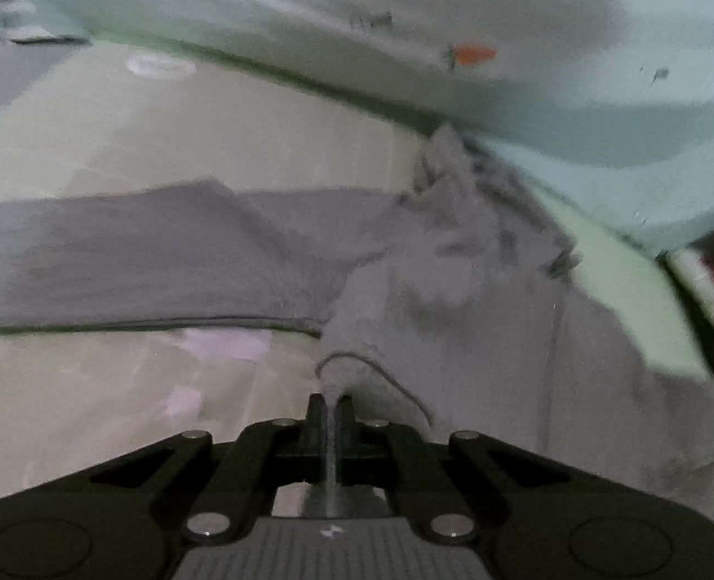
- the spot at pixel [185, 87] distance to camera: 42.1cm
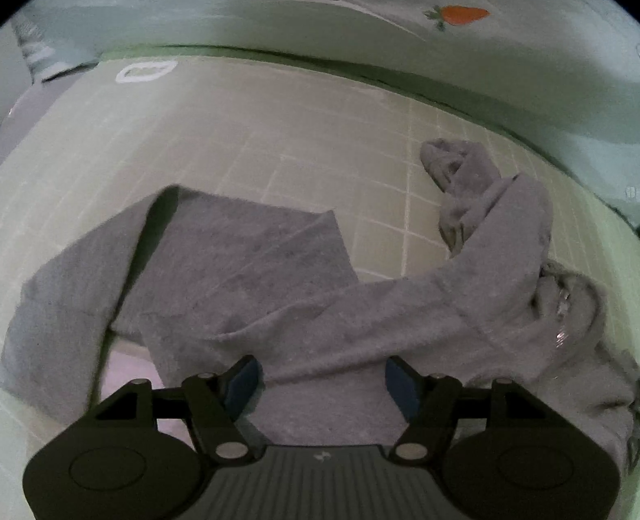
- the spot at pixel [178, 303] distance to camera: 16.2cm
